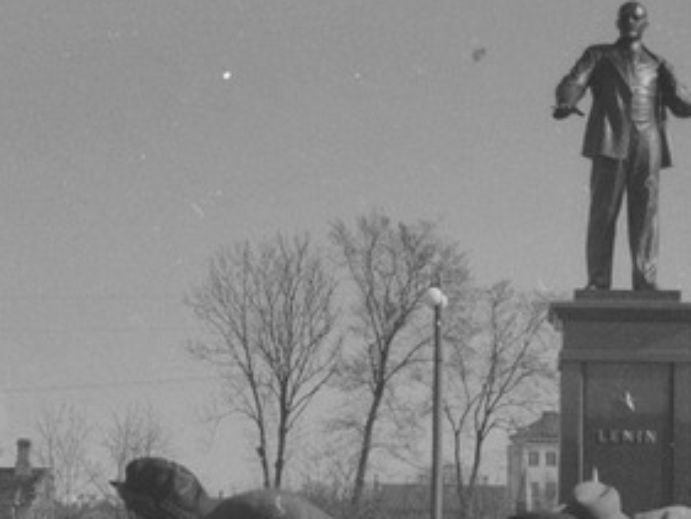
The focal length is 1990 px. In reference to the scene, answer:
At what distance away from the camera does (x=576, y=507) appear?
717cm

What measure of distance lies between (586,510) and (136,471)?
1920mm

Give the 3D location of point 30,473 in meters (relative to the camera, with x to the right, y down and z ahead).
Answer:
(-11.29, 7.69, 72.22)

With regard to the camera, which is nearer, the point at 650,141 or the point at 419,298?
the point at 650,141

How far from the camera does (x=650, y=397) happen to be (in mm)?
14472

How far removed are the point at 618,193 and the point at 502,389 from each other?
34952 millimetres

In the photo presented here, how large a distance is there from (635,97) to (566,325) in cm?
186

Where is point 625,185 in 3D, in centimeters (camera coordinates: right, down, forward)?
(215, -56, 1514)

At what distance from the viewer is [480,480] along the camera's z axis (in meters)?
53.5

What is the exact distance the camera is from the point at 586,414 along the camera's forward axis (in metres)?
14.4

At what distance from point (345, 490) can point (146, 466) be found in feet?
134

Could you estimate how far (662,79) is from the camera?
1503 cm

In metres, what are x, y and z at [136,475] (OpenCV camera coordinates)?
(-0.62, 0.64, 5.92)

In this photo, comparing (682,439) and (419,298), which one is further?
(419,298)

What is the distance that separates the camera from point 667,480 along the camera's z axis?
14334 millimetres

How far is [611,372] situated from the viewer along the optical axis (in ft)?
47.5

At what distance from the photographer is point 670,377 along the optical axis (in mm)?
14448

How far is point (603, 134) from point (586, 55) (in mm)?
610

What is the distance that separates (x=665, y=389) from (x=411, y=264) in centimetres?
2871

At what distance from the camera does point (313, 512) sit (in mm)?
4304
